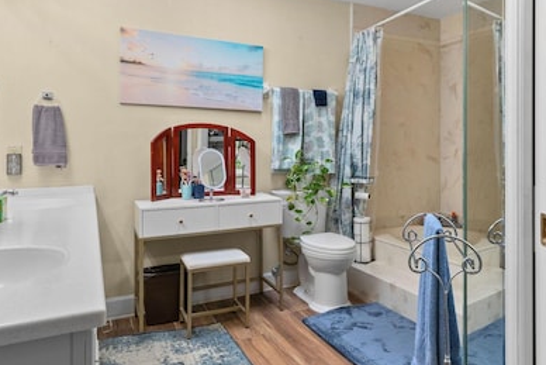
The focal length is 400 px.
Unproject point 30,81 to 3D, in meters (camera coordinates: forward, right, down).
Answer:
(2.56, -1.48, -0.63)

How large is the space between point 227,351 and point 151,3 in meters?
2.31

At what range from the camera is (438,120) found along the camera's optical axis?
12.5 ft

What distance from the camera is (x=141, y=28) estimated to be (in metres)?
2.77

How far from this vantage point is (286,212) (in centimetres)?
313

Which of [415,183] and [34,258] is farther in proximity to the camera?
[415,183]

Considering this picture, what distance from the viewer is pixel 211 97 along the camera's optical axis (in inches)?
117

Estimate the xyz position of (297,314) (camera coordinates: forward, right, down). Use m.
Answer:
(2.80, 0.18, 0.89)

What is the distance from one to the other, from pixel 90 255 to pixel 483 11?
148cm

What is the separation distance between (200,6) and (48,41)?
1013mm

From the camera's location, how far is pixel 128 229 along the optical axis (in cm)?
289

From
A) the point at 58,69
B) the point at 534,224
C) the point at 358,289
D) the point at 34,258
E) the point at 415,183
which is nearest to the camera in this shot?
the point at 534,224

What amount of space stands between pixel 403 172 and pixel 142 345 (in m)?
2.53

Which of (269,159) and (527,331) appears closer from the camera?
(527,331)

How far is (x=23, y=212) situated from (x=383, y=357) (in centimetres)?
188

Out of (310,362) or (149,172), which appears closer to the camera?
(310,362)

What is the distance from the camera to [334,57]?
3361mm

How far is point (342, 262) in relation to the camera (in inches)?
108

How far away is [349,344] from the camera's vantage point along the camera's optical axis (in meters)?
2.31

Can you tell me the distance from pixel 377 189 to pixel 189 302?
1872 millimetres

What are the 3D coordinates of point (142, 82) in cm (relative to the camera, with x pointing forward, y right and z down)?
(280, -88, -70)

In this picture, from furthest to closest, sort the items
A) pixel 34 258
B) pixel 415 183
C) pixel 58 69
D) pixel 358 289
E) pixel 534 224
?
pixel 415 183
pixel 358 289
pixel 58 69
pixel 34 258
pixel 534 224

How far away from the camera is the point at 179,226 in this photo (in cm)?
268
